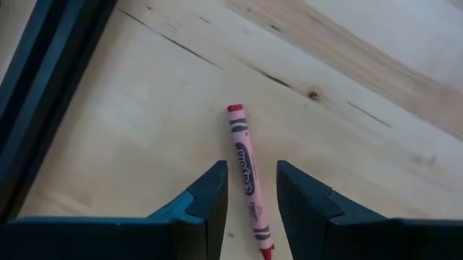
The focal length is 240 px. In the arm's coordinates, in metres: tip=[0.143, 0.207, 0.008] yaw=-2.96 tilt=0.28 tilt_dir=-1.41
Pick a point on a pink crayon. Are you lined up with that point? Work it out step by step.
Pink crayon: pixel (236, 116)
Where the gripper would land: (252, 167)
Offset right in the picture ~ -0.007 m
Offset up in the picture ~ 0.026 m
Picture right, in the arm's axes = (cos(yaw), sin(yaw)) = (cos(-2.96), sin(-2.96)) = (-0.984, -0.181)
Picture up, in the arm's axes = (-sin(yaw), cos(yaw)) = (0.181, -0.984)
Move = offset right * picture right + offset up * picture up = -0.007 * (-0.984, -0.181) + 0.026 * (0.181, -0.984) = (0.012, -0.024) m
New position = tip + move = (0.143, 0.207) + (0.012, -0.024) = (0.155, 0.183) m
Length of the move = sqrt(0.012**2 + (-0.024)**2) = 0.027 m
Lined up (within 0.02 m)? 0.027 >= 0.02, so no
